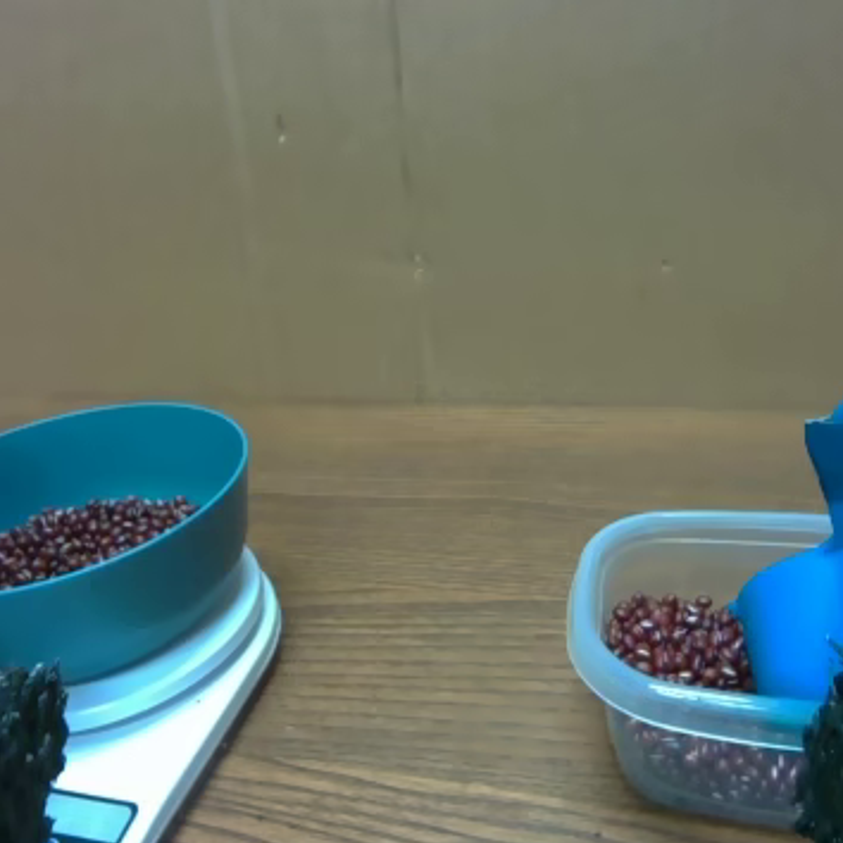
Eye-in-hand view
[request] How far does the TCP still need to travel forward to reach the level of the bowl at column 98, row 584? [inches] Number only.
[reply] 6.3
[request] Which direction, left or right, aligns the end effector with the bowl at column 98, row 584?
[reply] left
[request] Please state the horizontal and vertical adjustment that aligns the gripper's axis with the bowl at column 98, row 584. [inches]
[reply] 5.1 left, then 4.0 down
